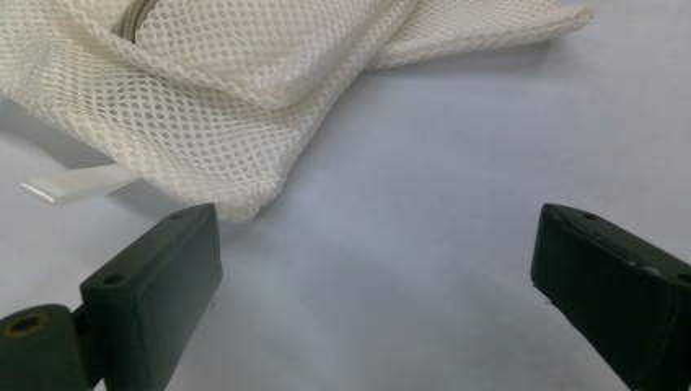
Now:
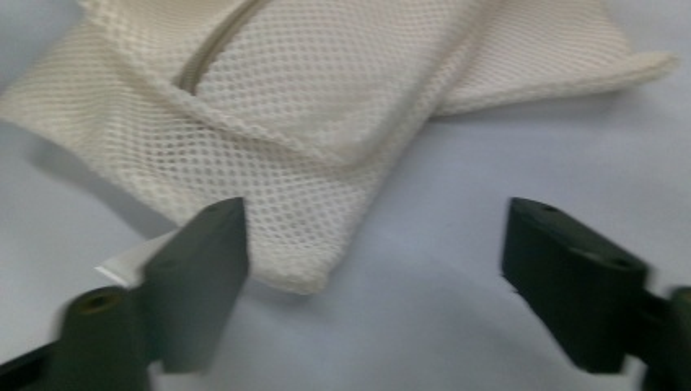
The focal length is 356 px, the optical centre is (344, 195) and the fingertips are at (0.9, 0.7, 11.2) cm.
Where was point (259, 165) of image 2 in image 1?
[199, 111]
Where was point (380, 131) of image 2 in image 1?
[312, 74]
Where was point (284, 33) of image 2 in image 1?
out of view
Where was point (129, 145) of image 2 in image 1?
[67, 89]
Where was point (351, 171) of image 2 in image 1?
[288, 116]
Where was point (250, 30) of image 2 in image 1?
out of view
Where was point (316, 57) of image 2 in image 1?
[251, 4]
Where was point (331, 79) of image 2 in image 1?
[265, 24]
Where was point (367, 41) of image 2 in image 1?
out of view
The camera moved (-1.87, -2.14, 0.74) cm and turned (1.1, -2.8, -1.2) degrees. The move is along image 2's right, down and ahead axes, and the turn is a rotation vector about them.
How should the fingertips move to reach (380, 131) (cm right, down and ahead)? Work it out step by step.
Match in image 1: (312, 74)
Lens distortion: small
Corrected for the turn = (312, 74) rotated by (-1.1, 2.8, 1.2) degrees = (332, 81)
Parallax in y = 81 − 131 = -50 px
Pixels from centre = 81 − 195 = -114 px
Depth = (focal length × move down − pixels from centre × move ahead) / parallax = (356 × (-2.14) − (-114) × 0.74) / (-50) = (-761.84 − (-84.36)) / (-50) = -677.48 / (-50) = 13.5 cm
Right of the camera = (x − centre x) × depth / focal length = (380 − 344) × 13.5 / 356 = 1.4 cm
Down from the camera = (y − centre y) × depth / focal length = (131 − 195) × 13.5 / 356 = -2.4 cm
Offset = (right, down, depth) − fingertips = (1.4, -2.4, 13.5) − (0.9, 0.7, 11.2) = (0.5, -3.1, 2.3) cm
Would closing now pinch that exact spot? no
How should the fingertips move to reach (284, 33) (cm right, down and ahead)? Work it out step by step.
Match in image 1: out of view, so can't triangulate
Depth ≈ 13.6 cm
Right of the camera = (x − centre x) × depth / focal length = (284 − 344) × 13.6 / 356 = -2.3 cm
Down from the camera = (y − centre y) × depth / focal length = (33 − 195) × 13.6 / 356 = -6.2 cm
Offset = (right, down, depth) − fingertips = (-2.3, -6.2, 13.6) − (0.9, 0.7, 11.2) = (-3.2, -6.9, 2.4) cm
Would closing now pinch that exact spot? no
